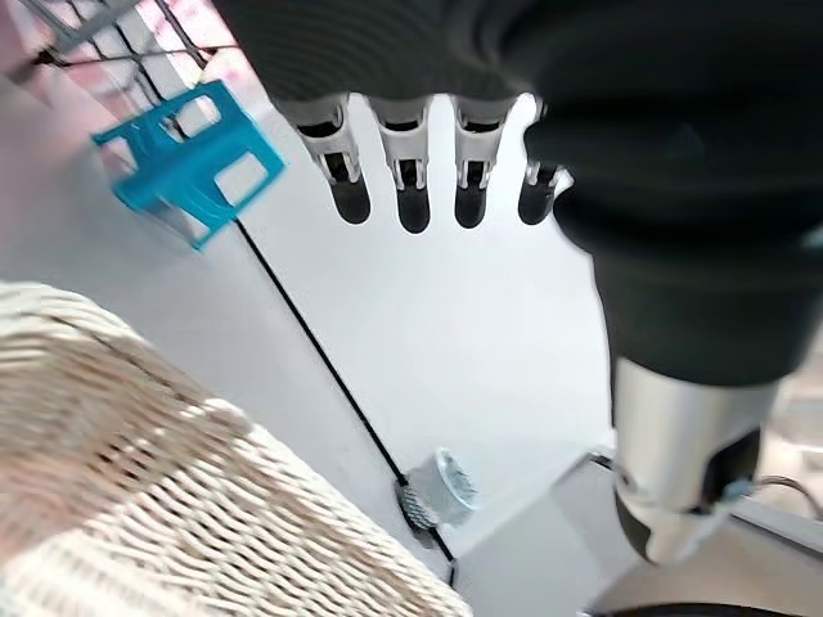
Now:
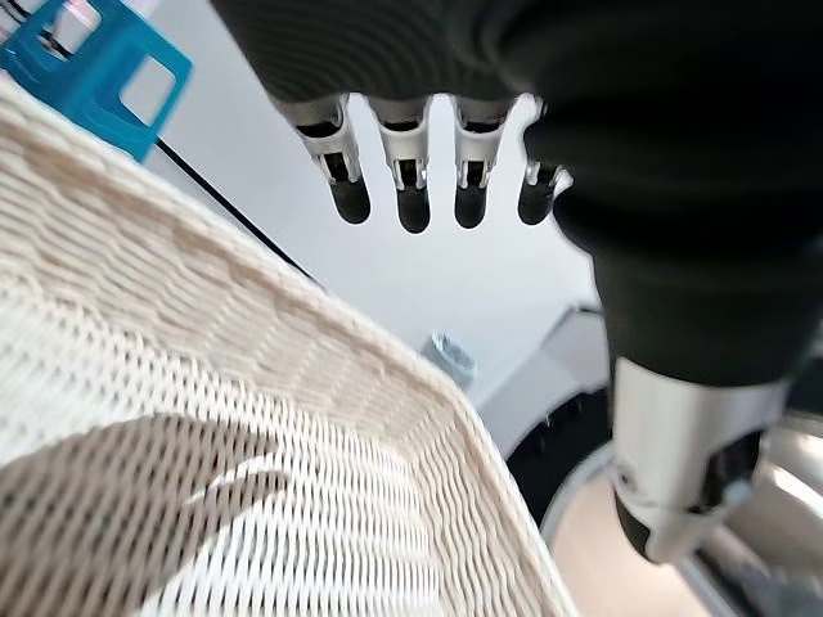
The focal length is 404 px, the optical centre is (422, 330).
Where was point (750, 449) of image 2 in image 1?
on the gripper
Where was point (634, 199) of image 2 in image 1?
on the gripper
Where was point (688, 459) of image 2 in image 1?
on the gripper
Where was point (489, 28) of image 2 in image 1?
on the gripper
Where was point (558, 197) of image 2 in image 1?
on the gripper
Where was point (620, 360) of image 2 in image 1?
on the gripper
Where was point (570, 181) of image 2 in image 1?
on the gripper
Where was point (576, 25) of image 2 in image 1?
on the gripper
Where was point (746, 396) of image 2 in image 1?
on the gripper
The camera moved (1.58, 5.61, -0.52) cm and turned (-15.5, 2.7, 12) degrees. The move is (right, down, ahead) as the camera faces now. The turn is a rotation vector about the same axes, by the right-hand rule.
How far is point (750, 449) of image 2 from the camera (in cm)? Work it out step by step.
Match in image 1: it moves with the camera, so can't triangulate
Depth: about 7.9 cm
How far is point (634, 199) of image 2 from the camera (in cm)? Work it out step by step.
Match in image 1: it moves with the camera, so can't triangulate
Depth: about 5.8 cm
